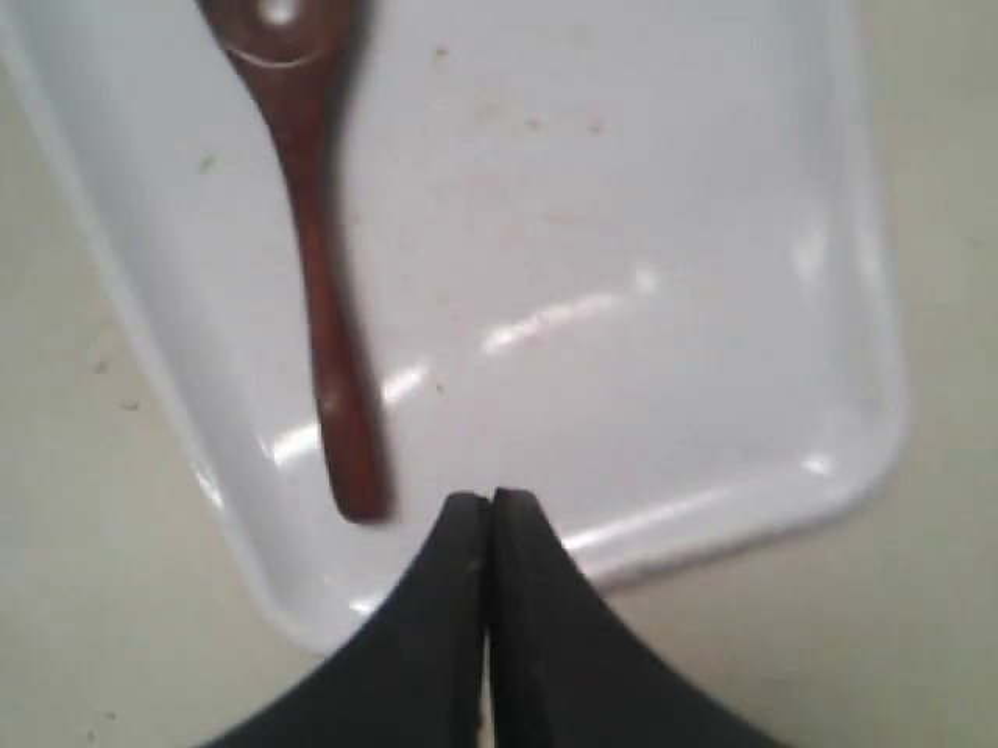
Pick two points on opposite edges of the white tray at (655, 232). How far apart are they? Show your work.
True size ≈ 21.1 cm
Edge pixels: (126, 332), (883, 228)
Apparent size = √((883 − 126)² + (332 − 228)²) = 764 px
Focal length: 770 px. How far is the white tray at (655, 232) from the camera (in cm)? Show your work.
Depth = focal length × true size / apparent size = 770 × 21.1 / 764 = 21.3 cm
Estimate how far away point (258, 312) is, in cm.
21.2
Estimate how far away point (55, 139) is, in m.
0.199
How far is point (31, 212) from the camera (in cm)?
20.4
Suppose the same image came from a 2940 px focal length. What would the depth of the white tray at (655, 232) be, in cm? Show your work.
Depth = focal length × true size / apparent size = 2940 × 21.1 / 764 = 81.2 cm
